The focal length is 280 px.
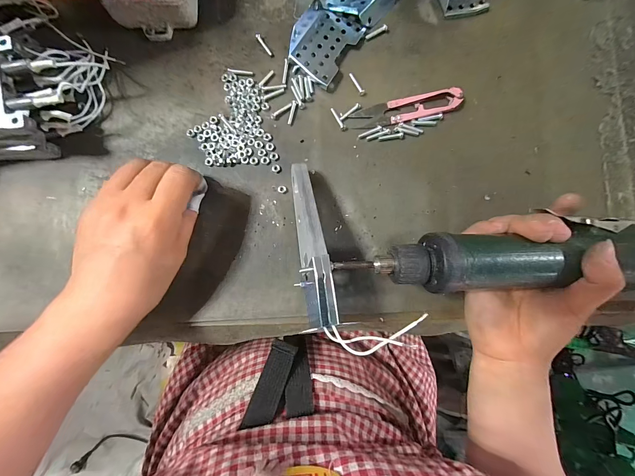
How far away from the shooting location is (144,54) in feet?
0.837

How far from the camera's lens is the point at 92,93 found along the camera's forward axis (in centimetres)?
24.9

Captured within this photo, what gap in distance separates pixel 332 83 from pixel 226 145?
0.115m

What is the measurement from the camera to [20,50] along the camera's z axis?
206 mm

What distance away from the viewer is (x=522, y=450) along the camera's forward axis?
0.213 m

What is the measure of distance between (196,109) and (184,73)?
3.6 centimetres

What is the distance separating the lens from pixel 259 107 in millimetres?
253

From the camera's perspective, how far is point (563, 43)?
271mm

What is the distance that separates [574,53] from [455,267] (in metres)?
0.277

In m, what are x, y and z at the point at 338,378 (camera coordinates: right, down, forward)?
(0.021, 0.140, 0.274)

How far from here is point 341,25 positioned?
25.8 cm

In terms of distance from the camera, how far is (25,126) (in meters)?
0.199

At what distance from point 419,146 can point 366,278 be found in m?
0.133

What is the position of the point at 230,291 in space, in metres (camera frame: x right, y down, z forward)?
(-0.077, 0.047, 0.243)

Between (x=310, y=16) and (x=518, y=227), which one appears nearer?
(x=518, y=227)

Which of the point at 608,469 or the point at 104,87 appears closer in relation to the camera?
the point at 104,87

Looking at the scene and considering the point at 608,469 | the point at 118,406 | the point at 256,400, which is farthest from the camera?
the point at 118,406

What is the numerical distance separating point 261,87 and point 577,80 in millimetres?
304

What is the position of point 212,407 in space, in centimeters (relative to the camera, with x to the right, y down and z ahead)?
(-10.1, 16.3, 26.4)

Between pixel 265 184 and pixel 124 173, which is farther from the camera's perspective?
pixel 265 184

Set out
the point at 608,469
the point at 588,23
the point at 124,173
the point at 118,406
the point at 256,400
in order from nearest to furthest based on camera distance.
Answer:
the point at 124,173 < the point at 256,400 < the point at 588,23 < the point at 608,469 < the point at 118,406

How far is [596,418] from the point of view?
2.091ft

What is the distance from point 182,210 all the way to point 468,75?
0.941 feet
